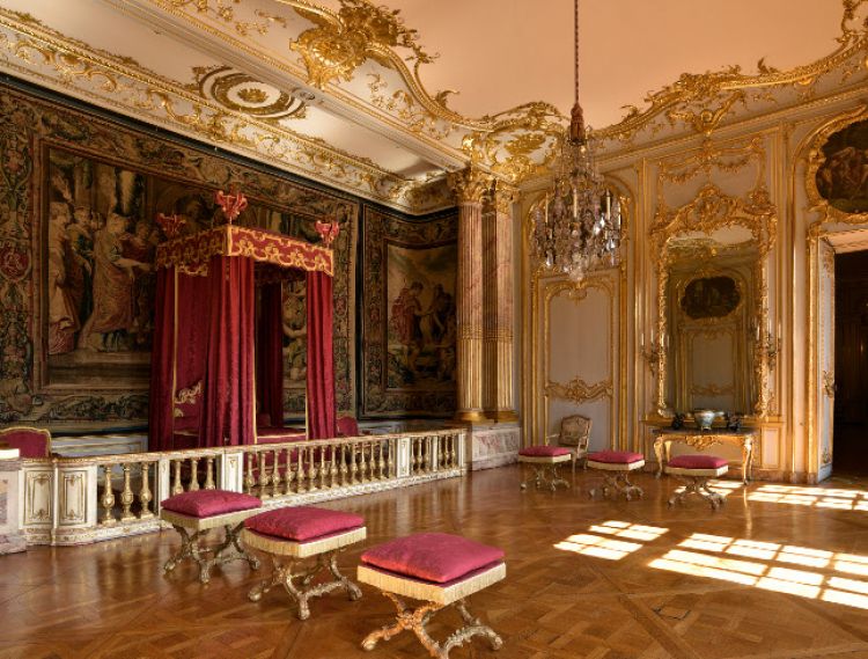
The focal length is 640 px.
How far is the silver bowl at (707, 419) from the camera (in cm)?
791.0
